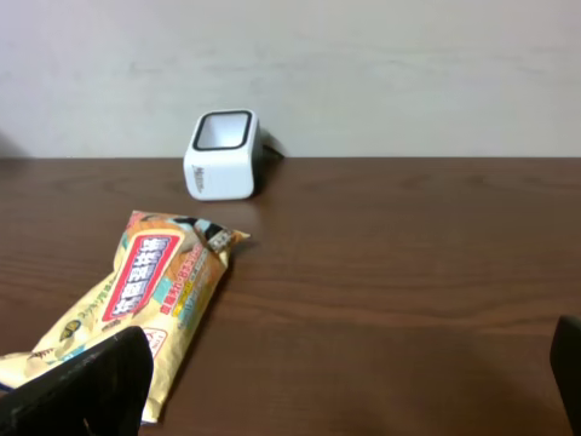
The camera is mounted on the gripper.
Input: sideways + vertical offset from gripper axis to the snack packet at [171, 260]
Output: Move the gripper 0.146 m to the left and 0.099 m down.
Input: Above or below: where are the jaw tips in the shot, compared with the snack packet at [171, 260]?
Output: The jaw tips appear below the snack packet at [171, 260] in the shot.
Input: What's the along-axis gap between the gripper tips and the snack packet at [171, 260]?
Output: About 0.210 m, forward only.
